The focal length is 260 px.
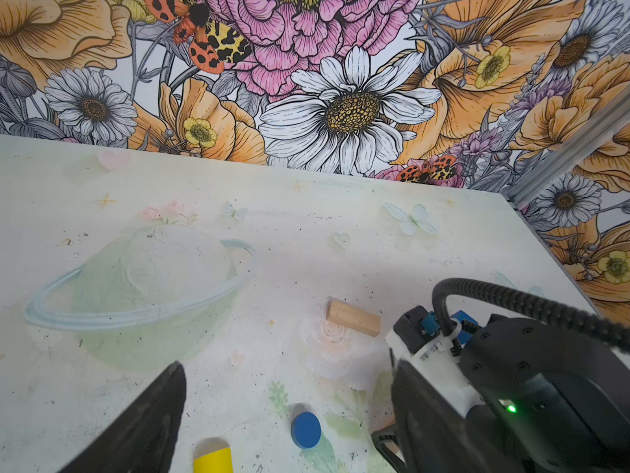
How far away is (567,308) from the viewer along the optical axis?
125 mm

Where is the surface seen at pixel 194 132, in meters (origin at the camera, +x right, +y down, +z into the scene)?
(-0.227, -0.182, 0.471)

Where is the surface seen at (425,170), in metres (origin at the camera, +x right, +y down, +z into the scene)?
(0.263, -0.150, 0.665)

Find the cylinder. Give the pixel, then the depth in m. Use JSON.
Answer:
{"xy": [306, 429], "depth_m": 0.289}

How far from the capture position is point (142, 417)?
0.067 metres

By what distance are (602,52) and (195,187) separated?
0.771 metres

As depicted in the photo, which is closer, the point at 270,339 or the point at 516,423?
the point at 516,423

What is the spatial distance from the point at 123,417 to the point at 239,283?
313 millimetres

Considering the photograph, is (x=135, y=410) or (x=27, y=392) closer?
(x=135, y=410)

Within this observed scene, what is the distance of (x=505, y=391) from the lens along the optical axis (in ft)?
0.533

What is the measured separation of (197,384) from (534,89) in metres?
0.749

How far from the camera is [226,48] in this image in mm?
382

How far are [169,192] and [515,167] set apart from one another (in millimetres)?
813

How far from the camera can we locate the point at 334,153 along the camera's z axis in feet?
1.870

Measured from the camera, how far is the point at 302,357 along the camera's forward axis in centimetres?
34.5

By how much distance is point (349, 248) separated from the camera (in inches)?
18.85

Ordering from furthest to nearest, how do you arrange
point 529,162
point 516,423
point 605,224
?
point 529,162 → point 605,224 → point 516,423

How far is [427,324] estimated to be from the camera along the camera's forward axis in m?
0.269
